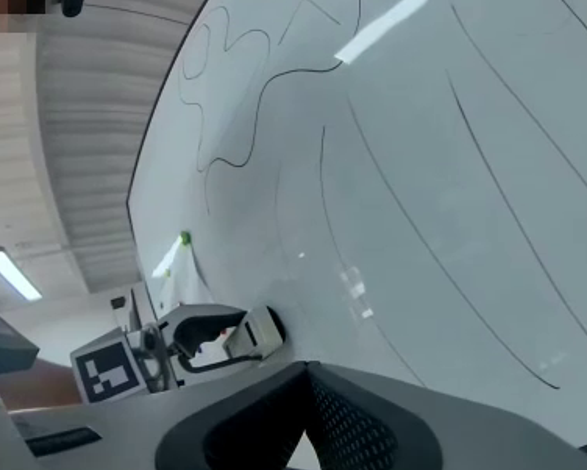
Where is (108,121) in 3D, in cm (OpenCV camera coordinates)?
(-153.9, -94.4, 159.4)

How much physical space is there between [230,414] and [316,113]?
25.0cm

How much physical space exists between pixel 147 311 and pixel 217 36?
3.901 metres

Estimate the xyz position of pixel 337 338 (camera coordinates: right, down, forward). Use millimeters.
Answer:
(46, 108, 230)

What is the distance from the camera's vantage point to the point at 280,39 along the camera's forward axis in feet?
0.834

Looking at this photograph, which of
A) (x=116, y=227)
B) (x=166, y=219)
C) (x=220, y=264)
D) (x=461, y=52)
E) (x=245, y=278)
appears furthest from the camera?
(x=116, y=227)

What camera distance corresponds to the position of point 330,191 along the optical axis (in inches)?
8.83

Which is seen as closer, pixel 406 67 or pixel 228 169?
pixel 406 67

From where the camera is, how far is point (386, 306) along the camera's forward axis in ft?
0.633

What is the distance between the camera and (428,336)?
6.63 inches

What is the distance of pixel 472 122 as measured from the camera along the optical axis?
0.137m

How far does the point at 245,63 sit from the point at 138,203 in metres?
0.625

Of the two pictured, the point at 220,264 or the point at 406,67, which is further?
the point at 220,264

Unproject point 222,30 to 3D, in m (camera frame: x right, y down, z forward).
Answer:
(-0.133, -0.367, 0.344)

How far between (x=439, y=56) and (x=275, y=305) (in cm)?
30.8

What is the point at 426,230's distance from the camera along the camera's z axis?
16.7 centimetres

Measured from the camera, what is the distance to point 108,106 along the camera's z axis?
1.500 metres

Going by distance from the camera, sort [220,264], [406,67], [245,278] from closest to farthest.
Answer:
[406,67] < [245,278] < [220,264]

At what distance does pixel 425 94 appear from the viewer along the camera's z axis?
0.157m

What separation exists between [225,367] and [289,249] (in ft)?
0.498

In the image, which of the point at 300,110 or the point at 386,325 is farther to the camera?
the point at 300,110

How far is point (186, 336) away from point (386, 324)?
235 mm

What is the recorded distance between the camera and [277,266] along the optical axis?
0.924 ft
